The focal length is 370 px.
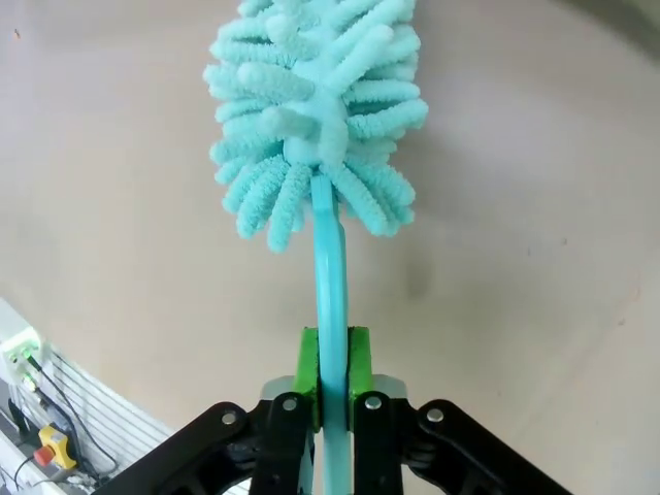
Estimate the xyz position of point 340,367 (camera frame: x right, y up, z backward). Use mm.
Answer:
(3, -36, -116)

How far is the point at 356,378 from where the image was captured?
0.112m

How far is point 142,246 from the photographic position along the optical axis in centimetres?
27.6

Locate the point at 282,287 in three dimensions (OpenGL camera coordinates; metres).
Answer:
(-0.034, -0.023, -0.256)

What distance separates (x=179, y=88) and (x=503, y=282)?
263 millimetres

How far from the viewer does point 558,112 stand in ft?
0.628

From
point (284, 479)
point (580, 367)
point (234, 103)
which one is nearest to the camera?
point (284, 479)

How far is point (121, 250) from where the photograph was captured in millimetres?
282

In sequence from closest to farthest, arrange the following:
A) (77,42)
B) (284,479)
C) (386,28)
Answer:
(284,479), (386,28), (77,42)

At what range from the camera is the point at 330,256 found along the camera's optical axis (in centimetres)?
11.4

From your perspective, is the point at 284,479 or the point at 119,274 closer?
the point at 284,479

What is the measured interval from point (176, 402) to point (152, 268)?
0.128 meters

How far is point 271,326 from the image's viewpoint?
26.4 cm

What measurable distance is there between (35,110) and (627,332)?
566 millimetres

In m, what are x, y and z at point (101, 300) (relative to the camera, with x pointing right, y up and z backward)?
(-0.213, -0.043, -0.300)

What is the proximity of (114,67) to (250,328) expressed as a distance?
244mm

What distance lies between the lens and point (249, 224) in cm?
12.1

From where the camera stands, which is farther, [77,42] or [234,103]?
[77,42]

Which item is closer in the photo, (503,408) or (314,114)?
(314,114)

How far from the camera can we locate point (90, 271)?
29.7 centimetres

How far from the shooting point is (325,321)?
116mm

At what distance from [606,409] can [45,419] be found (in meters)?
0.982

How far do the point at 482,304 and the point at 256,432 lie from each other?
0.182 m
